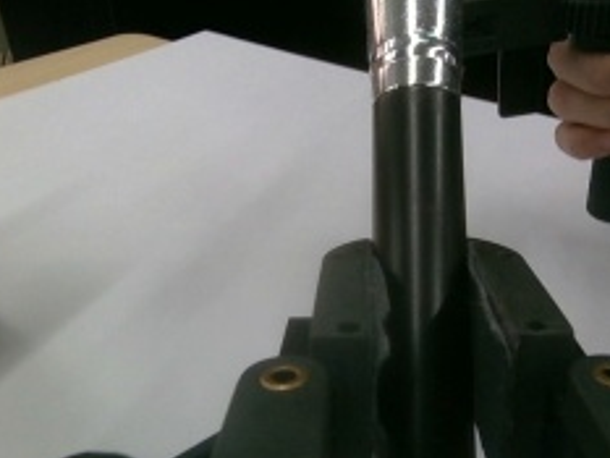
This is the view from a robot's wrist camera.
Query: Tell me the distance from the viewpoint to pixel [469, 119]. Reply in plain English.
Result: Close to 49.4 centimetres.
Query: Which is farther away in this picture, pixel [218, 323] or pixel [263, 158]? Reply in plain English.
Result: Pixel [263, 158] is more distant.
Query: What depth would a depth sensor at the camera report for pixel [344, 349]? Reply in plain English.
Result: 6.9 centimetres or so.
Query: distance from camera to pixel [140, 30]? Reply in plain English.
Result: I'd estimate 141.8 centimetres.
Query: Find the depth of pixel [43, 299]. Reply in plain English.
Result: The depth is 26.9 centimetres.
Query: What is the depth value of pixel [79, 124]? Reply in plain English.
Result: I'd estimate 42.4 centimetres.
